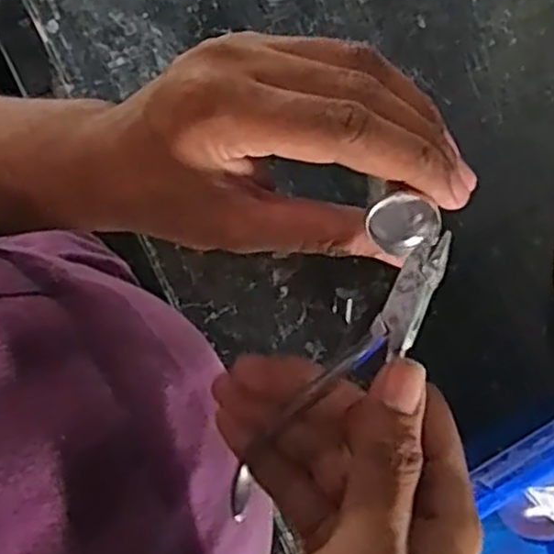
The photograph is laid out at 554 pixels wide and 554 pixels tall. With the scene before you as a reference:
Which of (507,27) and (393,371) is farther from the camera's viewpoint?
(507,27)

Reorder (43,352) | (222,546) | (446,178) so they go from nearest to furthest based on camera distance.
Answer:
(446,178)
(43,352)
(222,546)

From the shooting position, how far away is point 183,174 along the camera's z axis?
0.251 metres

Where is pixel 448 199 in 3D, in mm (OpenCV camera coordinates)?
(58, -26, 234)

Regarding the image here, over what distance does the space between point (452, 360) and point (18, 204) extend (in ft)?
1.201

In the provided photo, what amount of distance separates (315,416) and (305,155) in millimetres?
99

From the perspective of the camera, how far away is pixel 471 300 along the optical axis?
0.552 meters

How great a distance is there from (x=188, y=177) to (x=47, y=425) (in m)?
0.092

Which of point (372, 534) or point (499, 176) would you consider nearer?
point (372, 534)

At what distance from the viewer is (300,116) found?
0.225 meters

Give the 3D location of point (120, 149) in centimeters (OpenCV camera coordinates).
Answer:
(-5.7, -4.7, 26.5)

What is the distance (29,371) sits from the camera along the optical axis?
0.812 ft

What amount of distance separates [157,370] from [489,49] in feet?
1.354

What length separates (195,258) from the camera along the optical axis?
0.568 m

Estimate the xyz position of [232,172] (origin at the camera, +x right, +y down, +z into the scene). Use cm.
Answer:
(-1.5, -3.7, 24.9)

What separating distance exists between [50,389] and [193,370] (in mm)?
107

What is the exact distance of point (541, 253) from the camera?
1.781ft

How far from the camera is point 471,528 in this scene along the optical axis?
224 mm

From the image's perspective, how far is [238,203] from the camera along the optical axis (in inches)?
10.01

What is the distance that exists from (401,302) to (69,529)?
12.5 centimetres

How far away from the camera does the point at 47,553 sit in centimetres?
22.1

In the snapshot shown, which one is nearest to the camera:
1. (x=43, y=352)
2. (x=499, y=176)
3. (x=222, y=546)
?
(x=43, y=352)

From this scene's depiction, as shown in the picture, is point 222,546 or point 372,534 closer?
point 372,534
